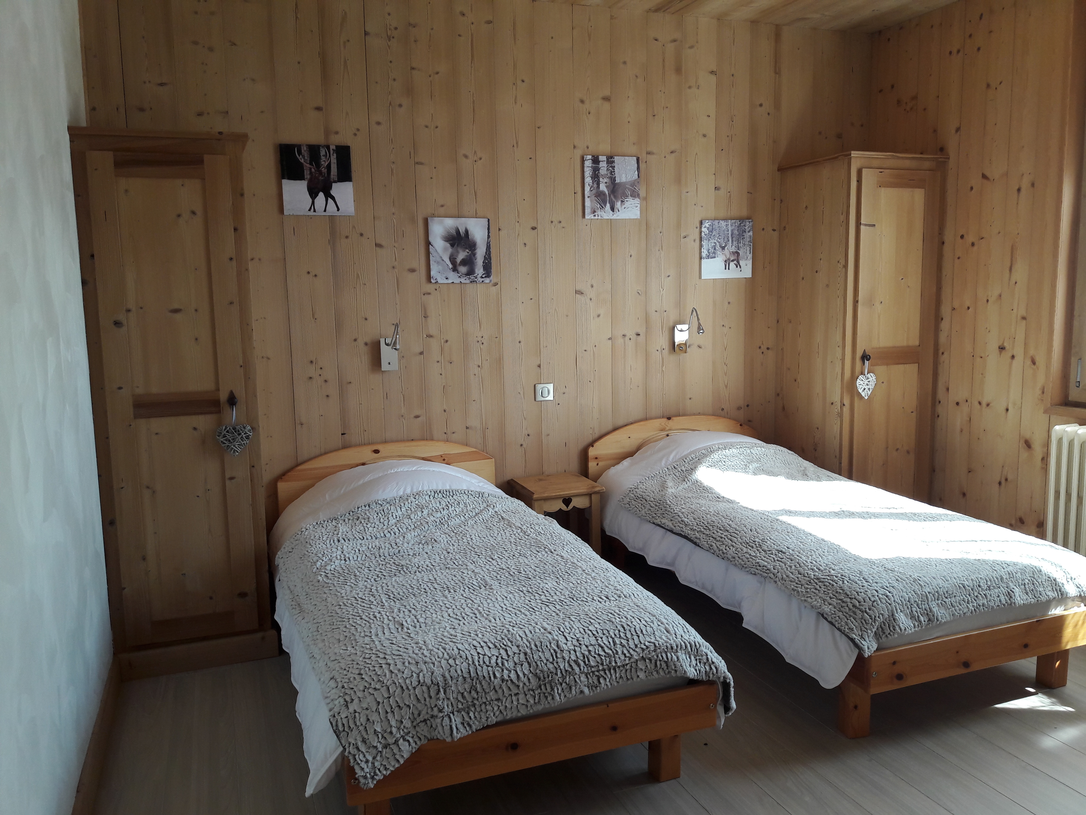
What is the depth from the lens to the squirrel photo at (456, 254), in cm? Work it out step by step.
Opposite edges: (459, 217), (459, 282)
Physical span across the line of sight ≈ 29.1 cm
Span in pixels = 282 - 217 = 65 px
Focal length ≈ 880 px
Depth = focal length · physical span / span in pixels = 880 · 29.1 / 65 = 394.0 cm
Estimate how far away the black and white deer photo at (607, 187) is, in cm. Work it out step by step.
Opposite edges: (611, 155), (611, 218)
Physical span across the line of sight ≈ 29.8 cm
Span in pixels = 218 - 155 = 63 px
Depth = focal length · physical span / span in pixels = 880 · 29.8 / 63 = 416.3 cm
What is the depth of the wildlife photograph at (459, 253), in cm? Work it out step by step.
Opposite edges: (459, 217), (459, 282)
Physical span across the line of sight ≈ 29.1 cm
Span in pixels = 282 - 217 = 65 px
Depth = focal length · physical span / span in pixels = 880 · 29.1 / 65 = 394.0 cm
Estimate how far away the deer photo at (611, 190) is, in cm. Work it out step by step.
Opposite edges: (611, 155), (611, 218)
Physical span across the line of sight ≈ 29.7 cm
Span in pixels = 218 - 155 = 63 px
Depth = focal length · physical span / span in pixels = 880 · 29.7 / 63 = 414.9 cm
